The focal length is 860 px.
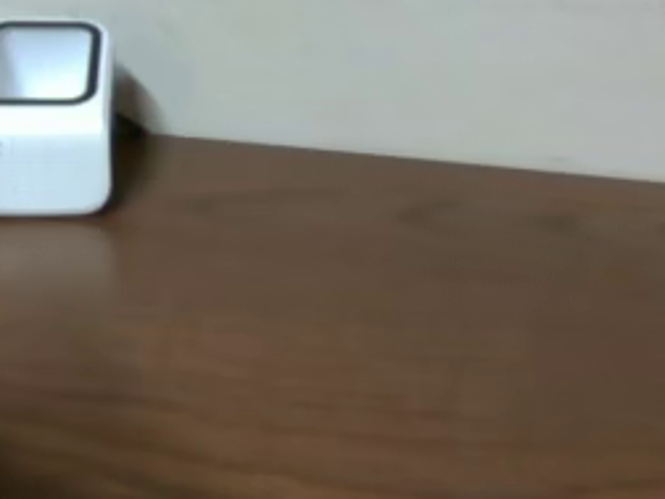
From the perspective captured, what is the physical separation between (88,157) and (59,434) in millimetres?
185

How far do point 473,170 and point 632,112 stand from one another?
108mm

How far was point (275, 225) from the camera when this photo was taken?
507 millimetres

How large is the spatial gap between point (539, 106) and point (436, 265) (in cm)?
16.1

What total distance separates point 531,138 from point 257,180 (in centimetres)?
18.7

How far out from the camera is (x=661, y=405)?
1.262 ft

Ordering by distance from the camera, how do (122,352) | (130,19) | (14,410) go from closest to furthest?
(14,410)
(122,352)
(130,19)

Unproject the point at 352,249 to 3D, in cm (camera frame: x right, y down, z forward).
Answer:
(1.1, 0.0, 49.0)

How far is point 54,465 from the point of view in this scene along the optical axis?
32.8 cm

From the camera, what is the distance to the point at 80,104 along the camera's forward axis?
477mm

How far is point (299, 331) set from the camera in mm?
416

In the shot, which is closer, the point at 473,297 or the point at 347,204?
the point at 473,297

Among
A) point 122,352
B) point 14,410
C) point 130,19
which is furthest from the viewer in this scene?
point 130,19

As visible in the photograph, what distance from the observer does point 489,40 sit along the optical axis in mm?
555

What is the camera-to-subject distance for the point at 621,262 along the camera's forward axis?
0.493 m

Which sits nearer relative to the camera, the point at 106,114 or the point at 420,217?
the point at 106,114

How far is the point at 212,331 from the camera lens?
41.2cm

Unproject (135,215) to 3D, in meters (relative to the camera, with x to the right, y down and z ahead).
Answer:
(-0.118, -0.020, 0.509)

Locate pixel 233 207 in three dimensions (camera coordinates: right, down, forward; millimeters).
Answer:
(-61, -25, 524)

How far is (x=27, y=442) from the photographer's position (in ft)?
1.111

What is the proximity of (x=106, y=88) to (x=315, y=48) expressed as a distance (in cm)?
14.8

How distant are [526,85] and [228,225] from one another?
0.219m

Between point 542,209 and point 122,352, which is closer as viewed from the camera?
point 122,352
